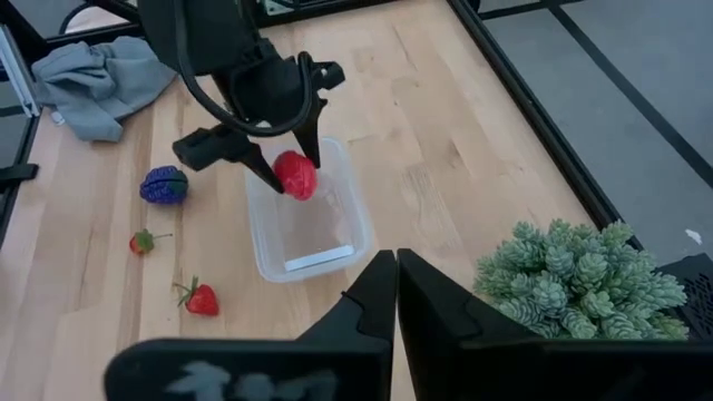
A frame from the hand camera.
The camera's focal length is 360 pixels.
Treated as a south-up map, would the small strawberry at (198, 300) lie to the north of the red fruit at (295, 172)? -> yes
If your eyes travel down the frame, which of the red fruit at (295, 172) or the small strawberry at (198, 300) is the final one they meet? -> the small strawberry
